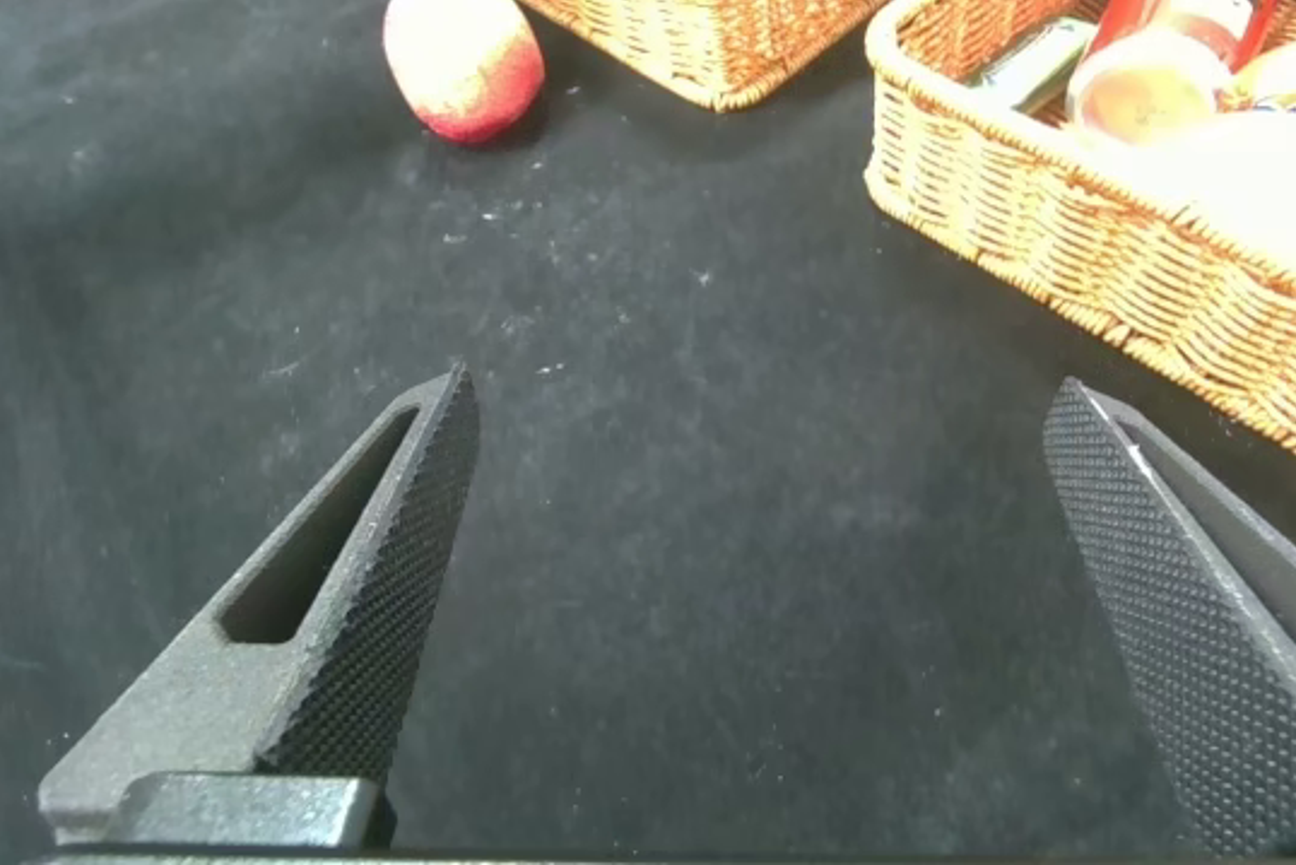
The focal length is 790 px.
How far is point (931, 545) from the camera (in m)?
0.253
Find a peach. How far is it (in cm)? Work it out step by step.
Location: (463, 63)
Endpoints: (391, 69), (545, 69)
Span in the image = 545 - 391 = 154 px
Actual span ≈ 7.1 cm
Distance from the camera = focal length · actual span / span in the image = 790 · 7.1 / 154 = 36.4 cm
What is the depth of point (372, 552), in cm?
9.0
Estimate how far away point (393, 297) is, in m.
0.352
